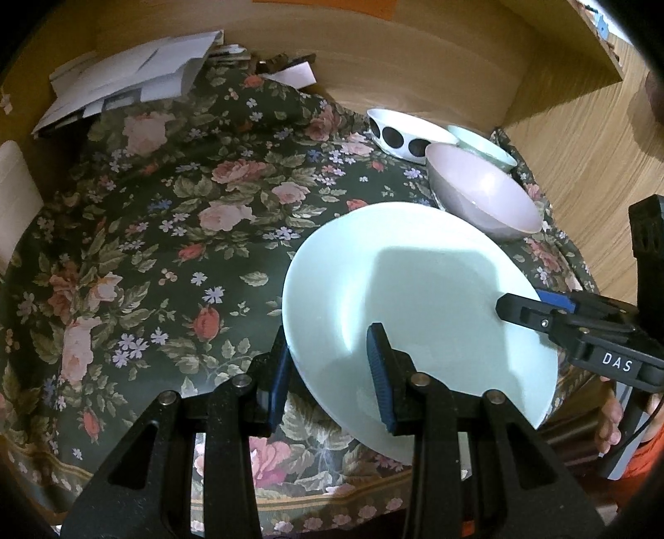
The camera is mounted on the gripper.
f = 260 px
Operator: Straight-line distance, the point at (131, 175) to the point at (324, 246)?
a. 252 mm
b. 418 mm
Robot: a. 252 mm
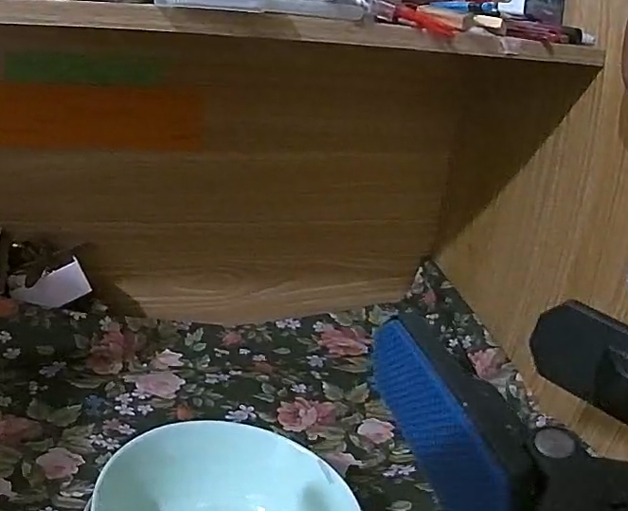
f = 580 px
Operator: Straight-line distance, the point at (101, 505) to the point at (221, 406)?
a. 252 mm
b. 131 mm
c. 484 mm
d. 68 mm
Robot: a. 252 mm
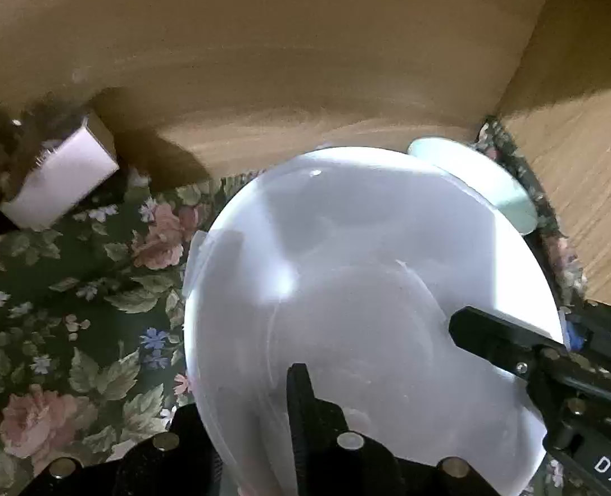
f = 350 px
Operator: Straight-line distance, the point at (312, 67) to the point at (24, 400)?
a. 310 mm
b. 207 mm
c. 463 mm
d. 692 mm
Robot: a. 310 mm
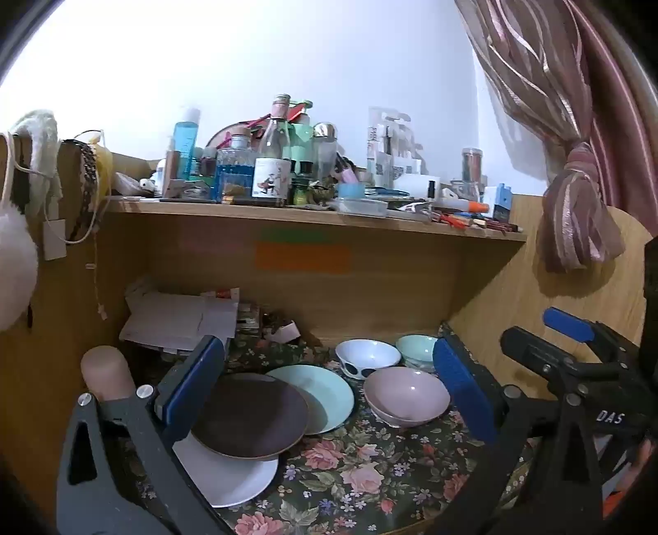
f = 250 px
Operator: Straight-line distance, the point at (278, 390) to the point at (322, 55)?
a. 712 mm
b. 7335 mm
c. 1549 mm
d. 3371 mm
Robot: a. 712 mm
